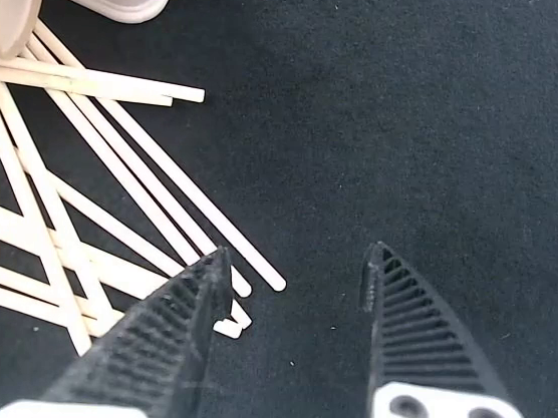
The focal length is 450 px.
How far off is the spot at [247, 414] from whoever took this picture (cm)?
around 17.8 centimeters
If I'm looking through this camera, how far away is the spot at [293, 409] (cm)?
around 18.1 centimeters
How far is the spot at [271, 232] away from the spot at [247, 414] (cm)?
around 7.4 centimeters
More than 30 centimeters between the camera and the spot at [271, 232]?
no
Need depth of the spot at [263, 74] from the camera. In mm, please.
around 220 millimeters
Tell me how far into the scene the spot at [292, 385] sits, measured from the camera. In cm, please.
around 18.4 centimeters
